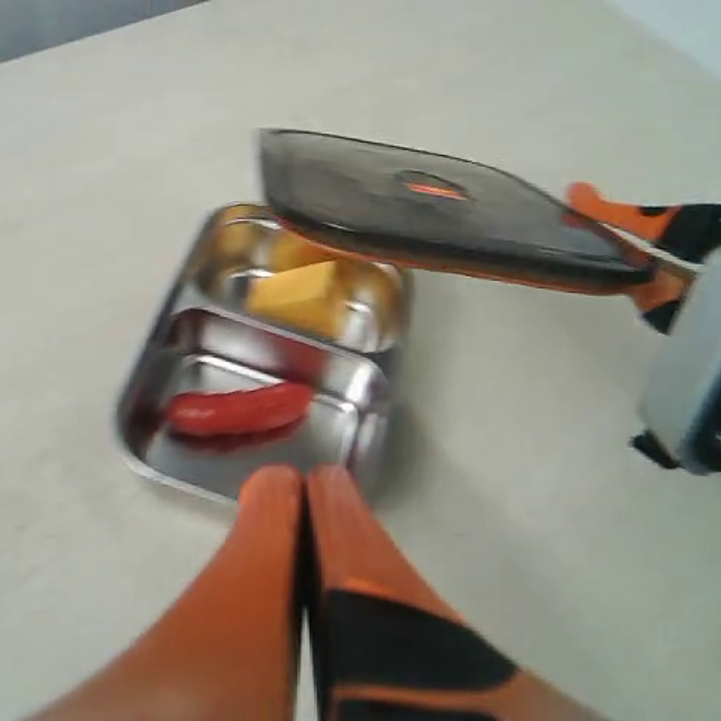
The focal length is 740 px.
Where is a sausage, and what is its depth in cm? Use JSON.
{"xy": [275, 406], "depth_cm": 46.9}
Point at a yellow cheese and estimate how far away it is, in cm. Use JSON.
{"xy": [302, 299], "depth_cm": 50.4}
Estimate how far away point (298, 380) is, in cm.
50.4
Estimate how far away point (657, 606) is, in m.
0.45
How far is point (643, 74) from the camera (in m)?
0.80
